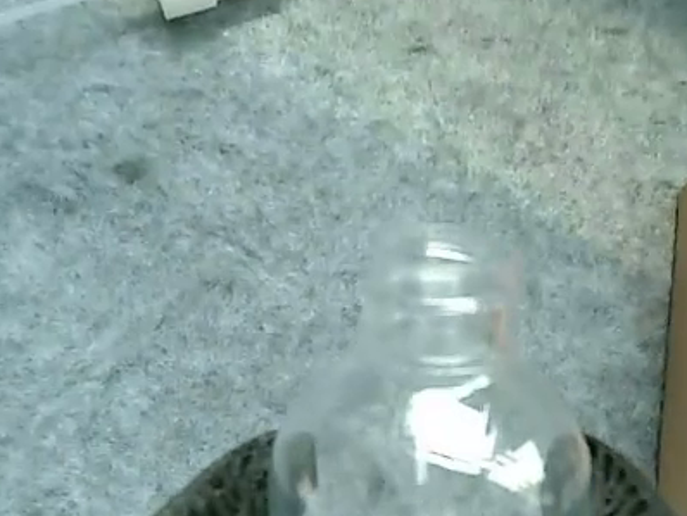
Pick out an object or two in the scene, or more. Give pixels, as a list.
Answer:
- clear bottle (423, 392)

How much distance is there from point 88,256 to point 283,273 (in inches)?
2.34

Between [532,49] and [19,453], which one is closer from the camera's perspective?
[19,453]

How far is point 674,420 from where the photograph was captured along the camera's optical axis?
0.235m

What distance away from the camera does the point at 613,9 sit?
27.1 centimetres

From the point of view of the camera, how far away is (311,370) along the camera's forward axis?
0.245m

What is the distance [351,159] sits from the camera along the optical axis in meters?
0.258

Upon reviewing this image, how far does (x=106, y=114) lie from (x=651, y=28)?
0.186 metres

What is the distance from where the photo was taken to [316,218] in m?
0.254

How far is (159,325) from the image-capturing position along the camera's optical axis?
24.6 cm

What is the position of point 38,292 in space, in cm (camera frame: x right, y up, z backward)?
(-9.2, -1.1, -24.7)

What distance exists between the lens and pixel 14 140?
10.07 inches

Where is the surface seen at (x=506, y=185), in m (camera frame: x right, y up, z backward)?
(0.055, 0.024, -0.259)

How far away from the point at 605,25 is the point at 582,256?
0.083m

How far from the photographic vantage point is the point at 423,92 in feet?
0.864

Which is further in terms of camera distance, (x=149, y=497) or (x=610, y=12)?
(x=610, y=12)

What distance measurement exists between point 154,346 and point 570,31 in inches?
6.85

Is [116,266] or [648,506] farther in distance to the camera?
[116,266]
